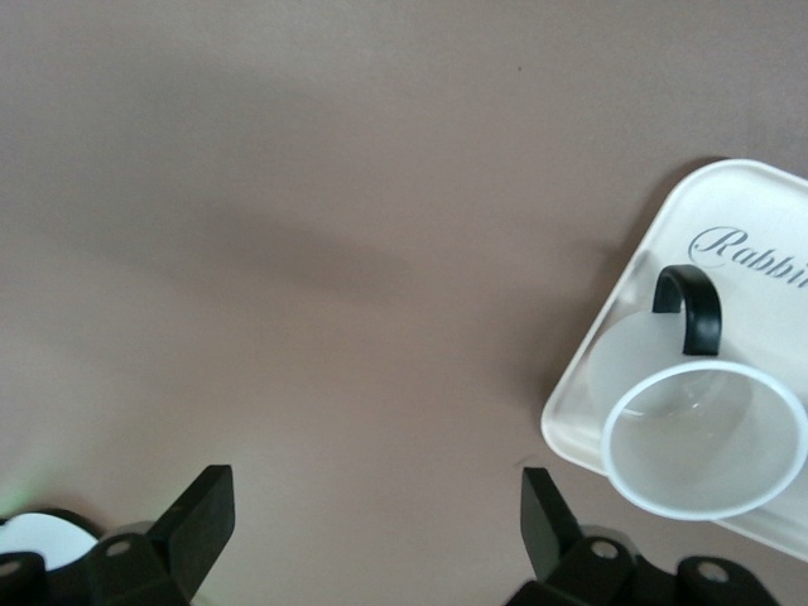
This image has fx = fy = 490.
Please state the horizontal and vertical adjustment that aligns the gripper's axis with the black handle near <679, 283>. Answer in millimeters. right: 149, up: 67
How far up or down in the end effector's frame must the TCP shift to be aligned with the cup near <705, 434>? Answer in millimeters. down: 28
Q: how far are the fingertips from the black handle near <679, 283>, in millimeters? 187
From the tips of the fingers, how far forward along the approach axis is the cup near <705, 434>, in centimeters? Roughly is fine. 14
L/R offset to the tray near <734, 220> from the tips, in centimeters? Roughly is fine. right: 20
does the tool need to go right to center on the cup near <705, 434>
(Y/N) Y.
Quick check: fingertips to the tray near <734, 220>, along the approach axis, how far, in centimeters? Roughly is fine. 13
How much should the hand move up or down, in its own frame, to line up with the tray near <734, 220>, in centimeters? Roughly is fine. up: 10
